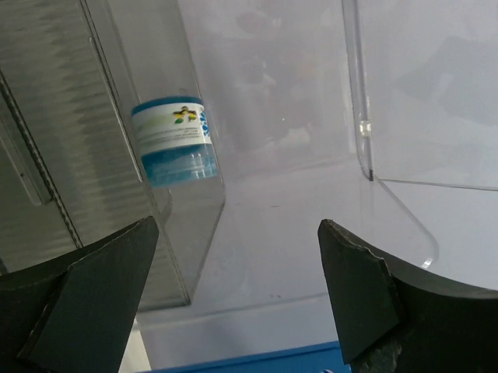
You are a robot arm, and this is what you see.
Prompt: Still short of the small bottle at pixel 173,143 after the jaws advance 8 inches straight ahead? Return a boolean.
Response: False

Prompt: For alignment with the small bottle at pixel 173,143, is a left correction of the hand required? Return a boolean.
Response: True

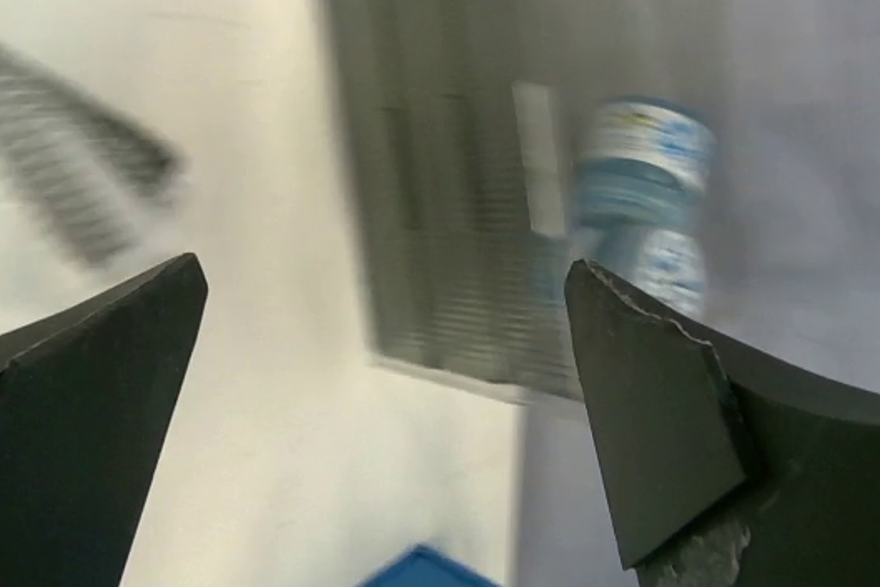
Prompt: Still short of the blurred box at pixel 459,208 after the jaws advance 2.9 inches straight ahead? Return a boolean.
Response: True

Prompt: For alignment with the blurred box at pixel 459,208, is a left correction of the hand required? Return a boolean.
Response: False

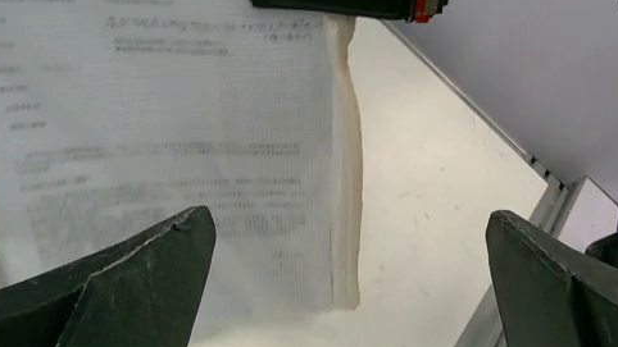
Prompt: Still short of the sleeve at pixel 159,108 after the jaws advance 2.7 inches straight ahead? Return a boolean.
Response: True

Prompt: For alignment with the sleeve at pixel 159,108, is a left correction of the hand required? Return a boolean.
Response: True

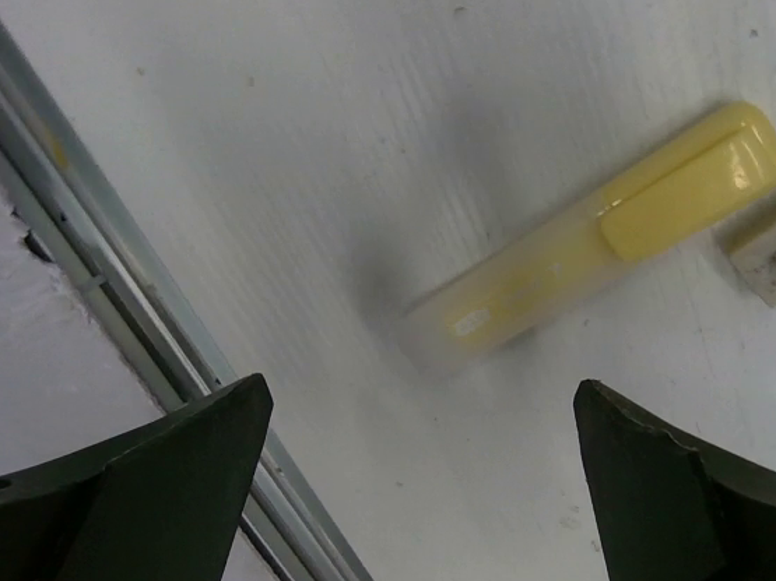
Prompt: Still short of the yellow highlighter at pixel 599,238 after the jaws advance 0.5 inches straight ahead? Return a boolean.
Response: True

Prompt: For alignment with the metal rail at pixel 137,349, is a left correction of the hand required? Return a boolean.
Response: True

